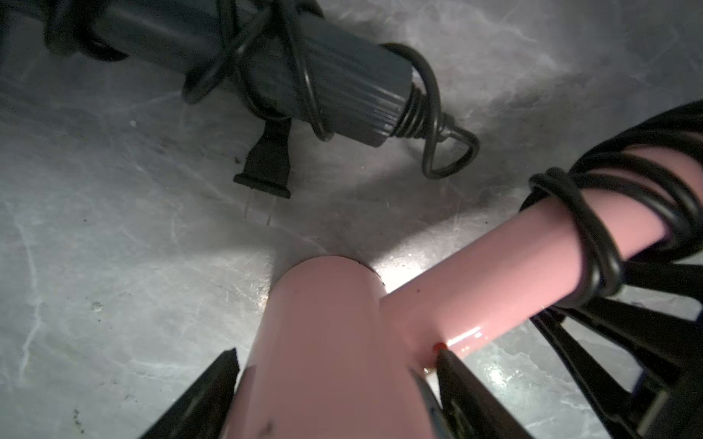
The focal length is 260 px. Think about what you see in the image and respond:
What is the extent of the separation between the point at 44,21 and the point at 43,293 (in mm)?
127

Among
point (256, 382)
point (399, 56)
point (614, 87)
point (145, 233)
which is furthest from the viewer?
point (614, 87)

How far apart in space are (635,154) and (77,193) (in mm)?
239

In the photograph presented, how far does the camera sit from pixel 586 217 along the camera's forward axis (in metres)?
0.093

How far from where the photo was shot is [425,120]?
4.14 inches

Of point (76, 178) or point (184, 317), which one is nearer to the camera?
point (76, 178)

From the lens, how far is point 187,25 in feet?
0.252

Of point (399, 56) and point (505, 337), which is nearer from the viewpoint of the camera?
point (399, 56)

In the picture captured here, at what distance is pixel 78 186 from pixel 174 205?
0.043 m

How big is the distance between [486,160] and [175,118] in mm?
162

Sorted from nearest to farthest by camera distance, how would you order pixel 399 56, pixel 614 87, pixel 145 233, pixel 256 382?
pixel 256 382
pixel 399 56
pixel 145 233
pixel 614 87

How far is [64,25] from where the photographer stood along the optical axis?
0.070m

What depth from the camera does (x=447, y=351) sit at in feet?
0.291

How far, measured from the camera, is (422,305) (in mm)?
103

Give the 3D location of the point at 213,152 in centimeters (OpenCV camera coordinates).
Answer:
(-6.8, -3.1, 12.4)

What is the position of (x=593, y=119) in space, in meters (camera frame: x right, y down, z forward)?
(0.138, -0.054, 0.152)

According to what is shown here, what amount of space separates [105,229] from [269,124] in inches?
3.84

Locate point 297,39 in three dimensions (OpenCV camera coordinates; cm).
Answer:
(-1.7, -5.3, 7.9)

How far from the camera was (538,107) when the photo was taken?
0.476 feet

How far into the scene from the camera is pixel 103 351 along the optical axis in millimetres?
137

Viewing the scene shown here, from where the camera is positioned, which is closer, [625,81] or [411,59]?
[411,59]

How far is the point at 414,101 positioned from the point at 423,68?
12 mm

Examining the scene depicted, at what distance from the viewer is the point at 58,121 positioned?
111 millimetres
